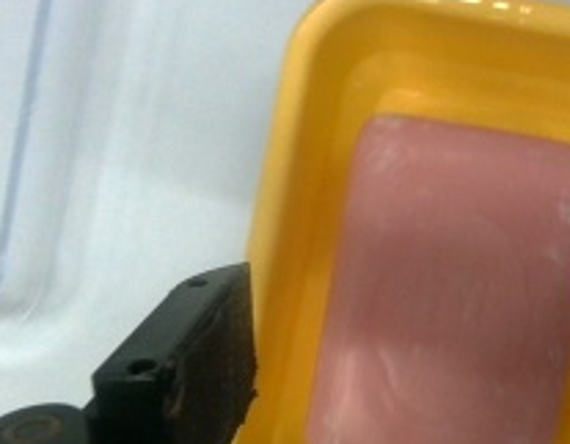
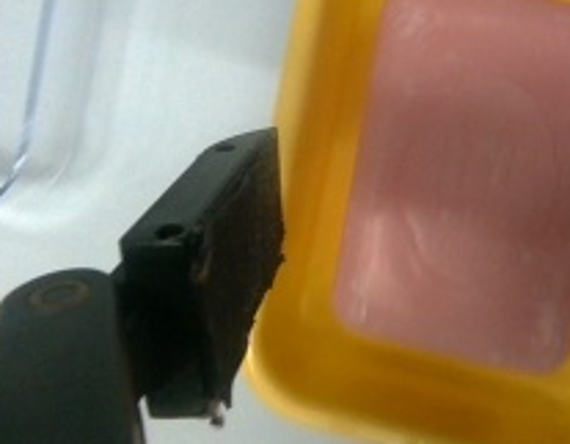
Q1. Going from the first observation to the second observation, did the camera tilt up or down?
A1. Down.

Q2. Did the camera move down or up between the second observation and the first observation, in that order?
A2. Up.

